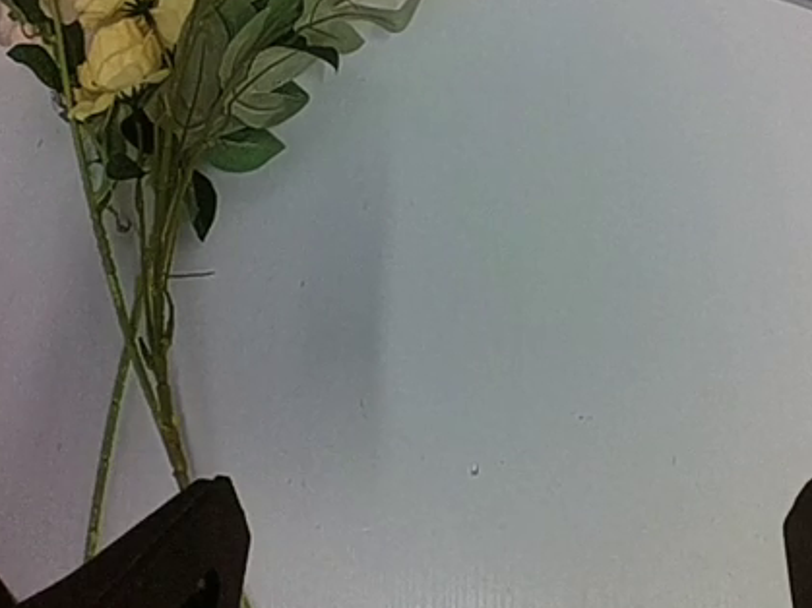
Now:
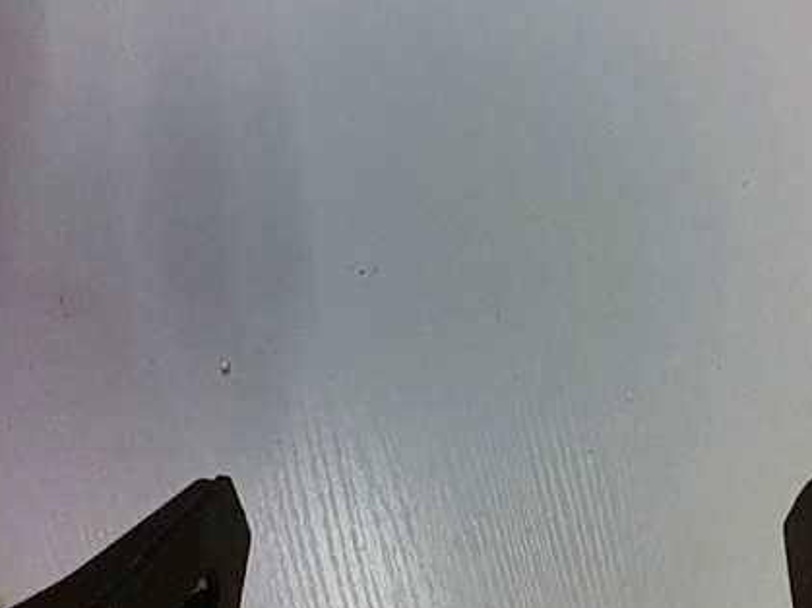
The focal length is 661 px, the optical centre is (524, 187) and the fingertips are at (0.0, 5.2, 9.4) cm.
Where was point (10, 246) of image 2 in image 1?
[329, 359]
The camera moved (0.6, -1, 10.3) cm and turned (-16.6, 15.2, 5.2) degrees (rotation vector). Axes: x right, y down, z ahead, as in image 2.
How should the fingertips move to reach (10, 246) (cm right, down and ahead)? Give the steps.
Match in image 1: (329, 359)
Lens distortion: too large to triangulate
Depth ≈ 17.6 cm
Right of the camera ≈ -17.3 cm
Down from the camera ≈ 2.0 cm
Offset = (right, down, depth) − fingertips = (-17.3, 2.0, 17.6) − (0.0, 5.2, 9.4) = (-17.3, -3.2, 8.2) cm
Between the fingers? no
